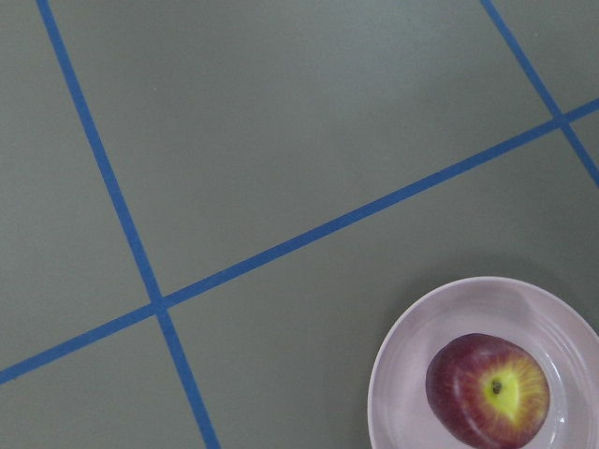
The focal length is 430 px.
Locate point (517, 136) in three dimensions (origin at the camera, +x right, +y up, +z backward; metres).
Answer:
(0.201, 0.083, -0.400)

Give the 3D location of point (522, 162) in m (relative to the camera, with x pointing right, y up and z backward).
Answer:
(0.203, 0.058, -0.395)

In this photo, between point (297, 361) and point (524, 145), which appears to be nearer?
point (297, 361)

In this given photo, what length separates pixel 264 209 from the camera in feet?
1.240

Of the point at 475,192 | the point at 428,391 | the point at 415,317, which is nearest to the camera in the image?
the point at 428,391

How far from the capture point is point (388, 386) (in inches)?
13.37

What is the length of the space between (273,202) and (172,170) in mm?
93

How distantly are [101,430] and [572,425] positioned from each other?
1.207 ft

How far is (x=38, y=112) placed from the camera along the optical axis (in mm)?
389

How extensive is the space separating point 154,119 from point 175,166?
50 mm

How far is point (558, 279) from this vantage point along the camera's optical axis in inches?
14.65

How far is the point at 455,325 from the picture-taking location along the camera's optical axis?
355 mm

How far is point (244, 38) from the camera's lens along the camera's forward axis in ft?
1.355

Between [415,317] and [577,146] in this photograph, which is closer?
[415,317]

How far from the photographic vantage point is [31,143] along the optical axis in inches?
15.06

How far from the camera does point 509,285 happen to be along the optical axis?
34.7 cm

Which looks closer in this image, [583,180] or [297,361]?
[297,361]

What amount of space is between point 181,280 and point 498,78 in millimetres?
347

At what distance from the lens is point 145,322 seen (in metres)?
0.354

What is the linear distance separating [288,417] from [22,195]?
0.955 feet

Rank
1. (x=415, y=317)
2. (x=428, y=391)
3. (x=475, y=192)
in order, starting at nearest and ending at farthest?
1. (x=428, y=391)
2. (x=415, y=317)
3. (x=475, y=192)

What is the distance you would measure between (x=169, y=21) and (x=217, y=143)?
0.441ft

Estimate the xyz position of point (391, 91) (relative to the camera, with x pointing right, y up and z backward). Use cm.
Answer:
(8.6, 12.7, -40.6)
